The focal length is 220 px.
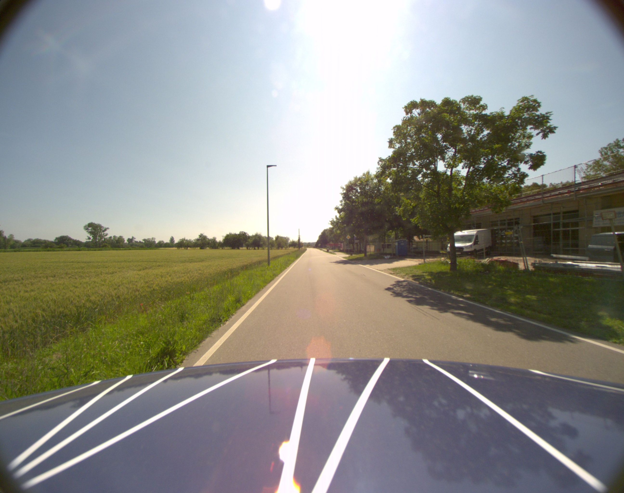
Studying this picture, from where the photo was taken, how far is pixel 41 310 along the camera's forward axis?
4.45 m

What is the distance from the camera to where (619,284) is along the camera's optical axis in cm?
596

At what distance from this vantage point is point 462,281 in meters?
9.38

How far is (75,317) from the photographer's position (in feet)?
14.6

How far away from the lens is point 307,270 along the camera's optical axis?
1569cm

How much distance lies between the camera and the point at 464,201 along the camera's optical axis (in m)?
9.87

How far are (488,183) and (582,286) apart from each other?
431cm

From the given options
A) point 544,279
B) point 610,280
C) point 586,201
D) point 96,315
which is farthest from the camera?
point 586,201

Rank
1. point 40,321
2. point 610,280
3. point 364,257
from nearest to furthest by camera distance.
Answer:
point 40,321 < point 610,280 < point 364,257

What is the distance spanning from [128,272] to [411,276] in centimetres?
1564

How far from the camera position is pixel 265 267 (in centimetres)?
1723

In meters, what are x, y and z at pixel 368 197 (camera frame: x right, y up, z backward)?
(7.37, 6.91, -29.25)

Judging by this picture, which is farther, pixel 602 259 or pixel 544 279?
pixel 602 259

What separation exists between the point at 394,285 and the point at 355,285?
1.69m

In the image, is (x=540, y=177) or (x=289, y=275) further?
(x=540, y=177)

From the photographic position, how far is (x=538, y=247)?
21.7 metres

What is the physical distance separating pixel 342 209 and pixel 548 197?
16660 mm

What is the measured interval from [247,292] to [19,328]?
469cm

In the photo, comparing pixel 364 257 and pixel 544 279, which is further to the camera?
pixel 364 257

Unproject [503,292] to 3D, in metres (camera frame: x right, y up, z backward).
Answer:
(6.19, -1.41, -7.11)

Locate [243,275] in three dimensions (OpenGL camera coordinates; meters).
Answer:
(-3.82, -1.44, -12.08)

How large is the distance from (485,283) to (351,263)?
12.9m

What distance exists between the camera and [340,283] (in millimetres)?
9908
